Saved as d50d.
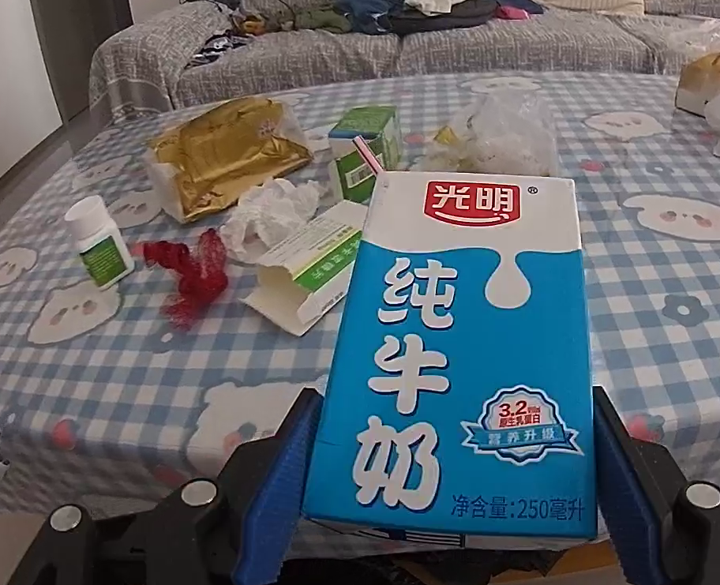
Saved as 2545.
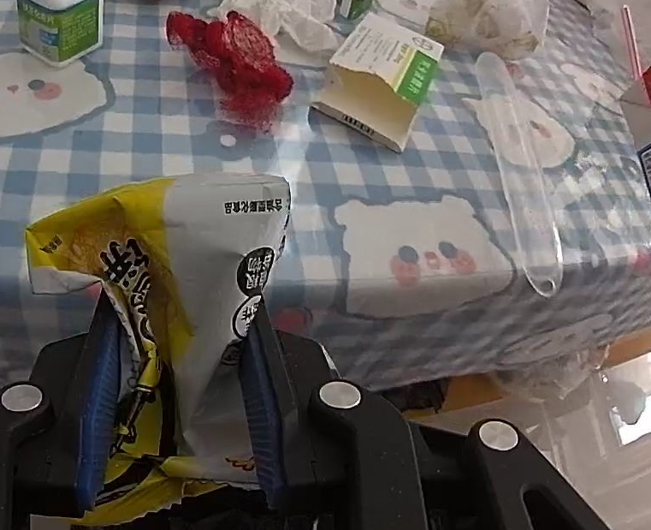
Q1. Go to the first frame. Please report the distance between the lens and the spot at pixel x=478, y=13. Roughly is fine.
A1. 45 inches.

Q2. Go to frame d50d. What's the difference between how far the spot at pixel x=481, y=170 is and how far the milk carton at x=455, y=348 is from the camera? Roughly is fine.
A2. 9 inches.

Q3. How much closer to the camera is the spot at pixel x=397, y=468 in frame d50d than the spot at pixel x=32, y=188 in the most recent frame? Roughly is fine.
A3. 4 inches.

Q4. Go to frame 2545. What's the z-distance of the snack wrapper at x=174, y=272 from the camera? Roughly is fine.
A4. 4 inches.

